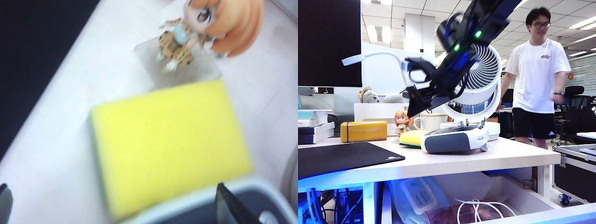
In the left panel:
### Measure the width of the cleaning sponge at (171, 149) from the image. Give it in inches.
about 2.7 inches

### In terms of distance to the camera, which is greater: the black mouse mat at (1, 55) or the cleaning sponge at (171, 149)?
the black mouse mat

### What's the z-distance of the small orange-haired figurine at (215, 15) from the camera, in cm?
about 16.5 centimeters

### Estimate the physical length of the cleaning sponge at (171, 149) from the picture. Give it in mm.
about 103 millimeters

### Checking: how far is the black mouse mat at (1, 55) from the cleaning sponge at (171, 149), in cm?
about 14.8 centimeters

